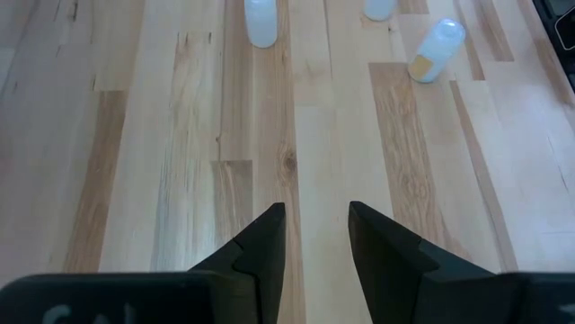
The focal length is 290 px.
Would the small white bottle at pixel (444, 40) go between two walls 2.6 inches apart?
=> Yes.
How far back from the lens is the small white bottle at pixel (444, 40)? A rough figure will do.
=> 11 inches.
